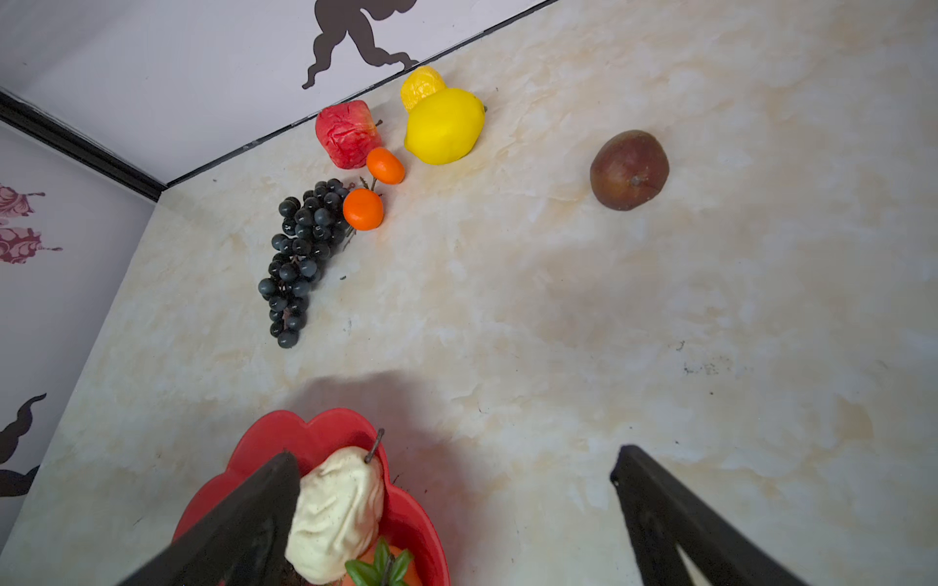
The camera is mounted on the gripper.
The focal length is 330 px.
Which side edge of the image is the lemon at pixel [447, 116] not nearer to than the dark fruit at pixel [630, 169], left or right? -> Right.
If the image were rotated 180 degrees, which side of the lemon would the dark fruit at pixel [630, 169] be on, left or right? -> Left.
